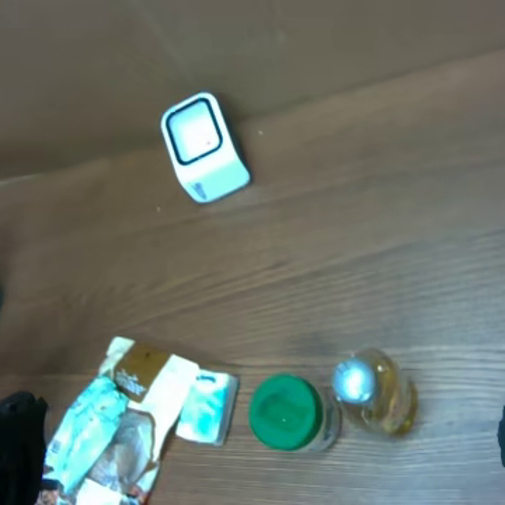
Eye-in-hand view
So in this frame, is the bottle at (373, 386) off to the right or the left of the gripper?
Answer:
right
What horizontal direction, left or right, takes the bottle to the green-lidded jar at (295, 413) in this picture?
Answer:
left
